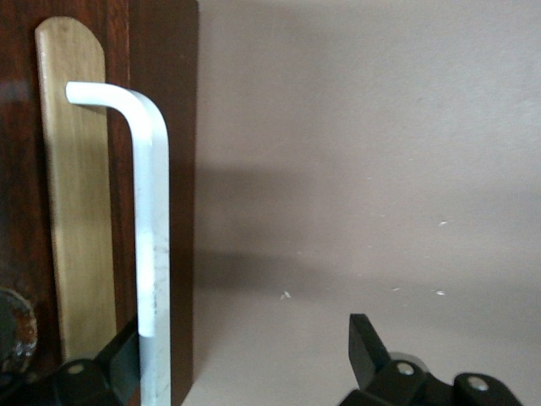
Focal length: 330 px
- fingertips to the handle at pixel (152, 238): 74 millimetres
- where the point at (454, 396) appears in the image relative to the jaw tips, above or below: below
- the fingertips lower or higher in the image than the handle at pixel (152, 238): lower
